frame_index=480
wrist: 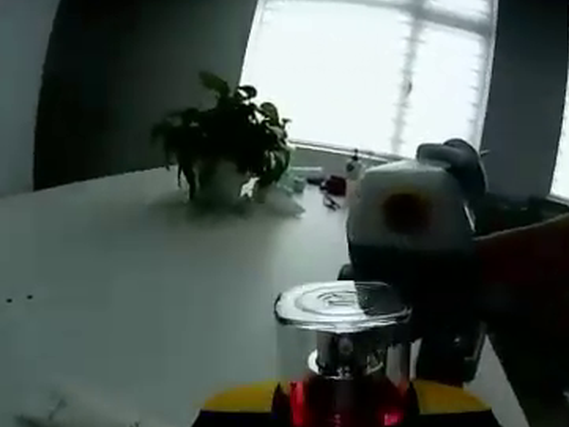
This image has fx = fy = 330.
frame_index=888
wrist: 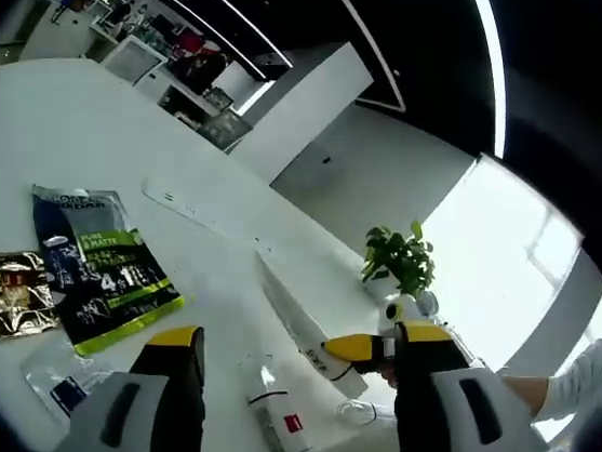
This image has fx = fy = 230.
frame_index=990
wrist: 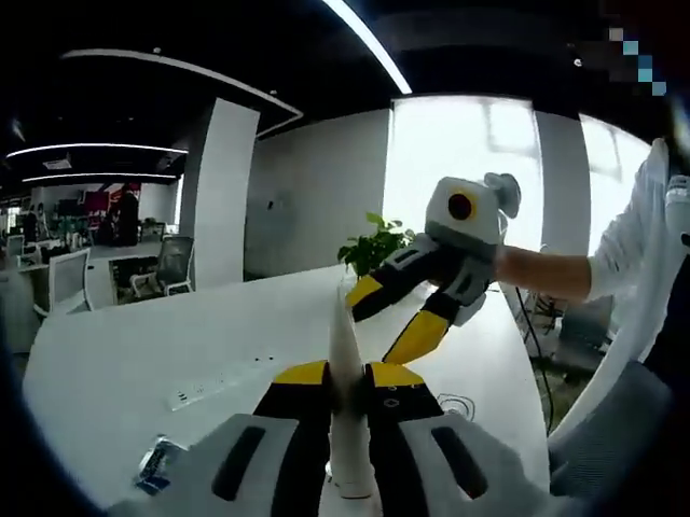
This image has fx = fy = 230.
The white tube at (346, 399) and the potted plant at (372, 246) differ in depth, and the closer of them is the white tube.
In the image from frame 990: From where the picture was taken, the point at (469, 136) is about 1973mm away.
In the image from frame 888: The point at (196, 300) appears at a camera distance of 204mm.
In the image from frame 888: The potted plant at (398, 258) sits 850mm from the camera.
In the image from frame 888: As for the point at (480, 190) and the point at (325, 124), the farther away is the point at (325, 124).
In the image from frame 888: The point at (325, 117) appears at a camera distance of 2784mm.
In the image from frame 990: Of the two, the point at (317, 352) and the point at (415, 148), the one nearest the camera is the point at (317, 352).
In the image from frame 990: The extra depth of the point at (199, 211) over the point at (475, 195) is 2051mm.
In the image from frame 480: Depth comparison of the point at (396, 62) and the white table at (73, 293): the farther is the point at (396, 62).
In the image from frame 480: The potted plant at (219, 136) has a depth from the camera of 847mm.
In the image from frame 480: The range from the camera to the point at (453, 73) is 1990mm.
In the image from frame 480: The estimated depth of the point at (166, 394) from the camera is 248mm.
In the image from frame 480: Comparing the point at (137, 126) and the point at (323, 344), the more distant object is the point at (137, 126).
